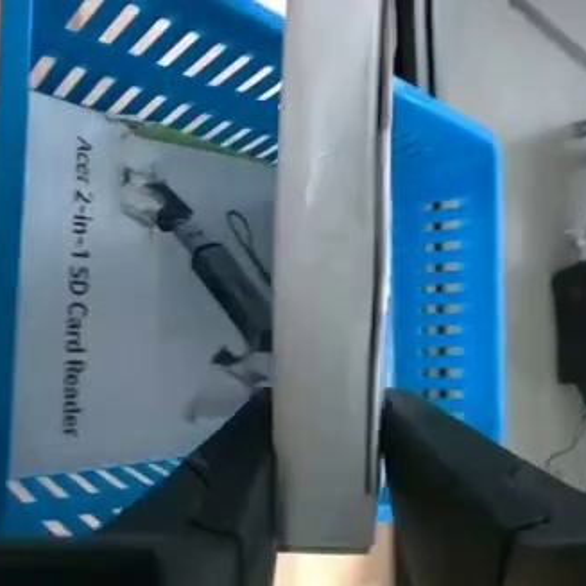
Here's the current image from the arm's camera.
Specify the displacement of the fingertips to the white packet at 328,269, resolved along the gripper's left-right, up-down and forward-back axes. Measure in centimeters. -> Left 0.5 cm, up 3.4 cm and back 1.8 cm.
